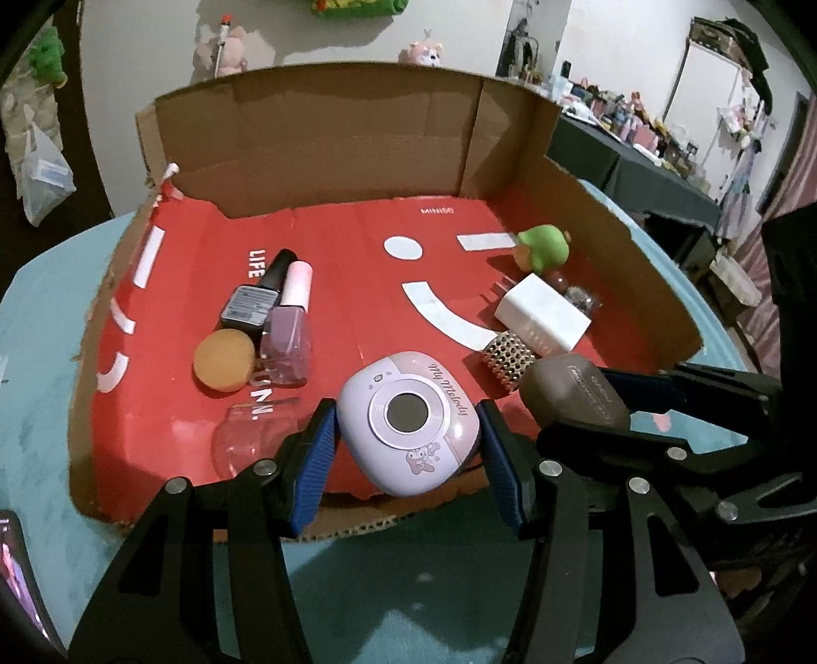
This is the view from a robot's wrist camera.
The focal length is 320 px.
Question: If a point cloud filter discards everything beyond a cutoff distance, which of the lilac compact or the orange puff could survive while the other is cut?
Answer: the lilac compact

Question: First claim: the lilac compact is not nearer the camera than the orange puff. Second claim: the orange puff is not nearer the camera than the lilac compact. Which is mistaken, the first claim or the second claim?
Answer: the first claim

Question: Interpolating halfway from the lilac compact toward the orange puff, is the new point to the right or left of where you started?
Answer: left

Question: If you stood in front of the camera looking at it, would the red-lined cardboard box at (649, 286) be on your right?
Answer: no

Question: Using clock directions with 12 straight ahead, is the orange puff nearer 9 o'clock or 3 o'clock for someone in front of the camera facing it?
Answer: 3 o'clock

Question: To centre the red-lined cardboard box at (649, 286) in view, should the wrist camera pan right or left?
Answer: right

